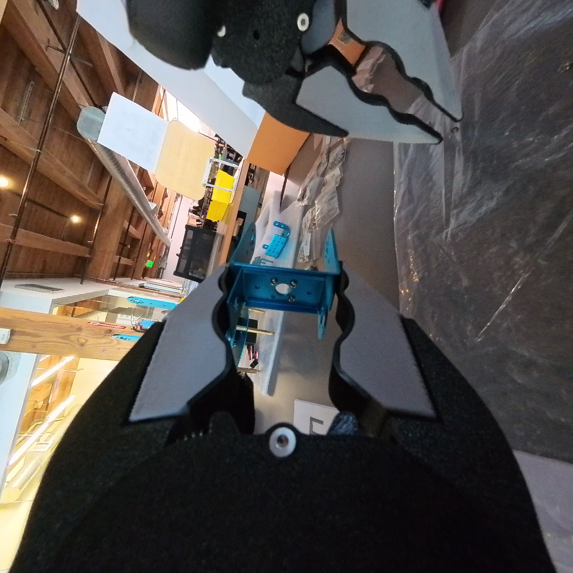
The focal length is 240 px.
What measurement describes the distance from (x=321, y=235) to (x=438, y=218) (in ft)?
0.510

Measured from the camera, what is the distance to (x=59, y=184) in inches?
175.44

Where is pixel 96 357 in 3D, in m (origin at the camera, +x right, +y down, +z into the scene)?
(-1.729, 0.650, 2.185)

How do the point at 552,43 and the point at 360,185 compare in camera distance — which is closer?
the point at 552,43

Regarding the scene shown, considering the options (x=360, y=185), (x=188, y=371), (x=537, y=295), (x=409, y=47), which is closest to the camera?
(x=188, y=371)

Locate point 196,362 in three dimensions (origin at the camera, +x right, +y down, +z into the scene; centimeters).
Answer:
(-2.7, 2.3, 7.4)

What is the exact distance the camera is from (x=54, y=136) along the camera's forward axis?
3.968m

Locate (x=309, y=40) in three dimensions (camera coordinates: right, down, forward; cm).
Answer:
(1.3, -14.2, 13.9)

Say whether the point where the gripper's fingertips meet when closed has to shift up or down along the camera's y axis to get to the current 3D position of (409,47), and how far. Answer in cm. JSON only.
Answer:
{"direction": "up", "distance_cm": 11.3}

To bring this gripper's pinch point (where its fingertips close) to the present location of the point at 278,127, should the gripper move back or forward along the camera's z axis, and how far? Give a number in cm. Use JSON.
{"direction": "forward", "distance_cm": 27.4}

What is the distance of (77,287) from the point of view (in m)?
4.483

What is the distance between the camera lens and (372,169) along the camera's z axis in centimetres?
24.2

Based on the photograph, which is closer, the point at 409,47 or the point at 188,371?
the point at 188,371

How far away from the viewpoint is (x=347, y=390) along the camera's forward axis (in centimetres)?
7.1

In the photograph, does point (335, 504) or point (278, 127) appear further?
point (278, 127)

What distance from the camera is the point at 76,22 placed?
3224mm

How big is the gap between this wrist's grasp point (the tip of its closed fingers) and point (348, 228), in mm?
132

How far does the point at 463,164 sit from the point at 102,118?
503.6 cm

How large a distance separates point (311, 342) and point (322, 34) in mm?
246

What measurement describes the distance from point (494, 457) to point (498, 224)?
0.405ft

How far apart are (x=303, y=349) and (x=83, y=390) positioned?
247.32 inches

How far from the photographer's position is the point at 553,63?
0.122 m

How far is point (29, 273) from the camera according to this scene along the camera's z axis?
424.7 cm

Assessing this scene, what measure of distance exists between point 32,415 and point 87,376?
0.886 meters

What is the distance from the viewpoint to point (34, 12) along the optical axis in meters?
2.804

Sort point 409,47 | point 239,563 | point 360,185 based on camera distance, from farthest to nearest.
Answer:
point 360,185, point 409,47, point 239,563

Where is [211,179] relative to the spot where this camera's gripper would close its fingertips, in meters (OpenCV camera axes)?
(-0.424, -0.588, 1.206)
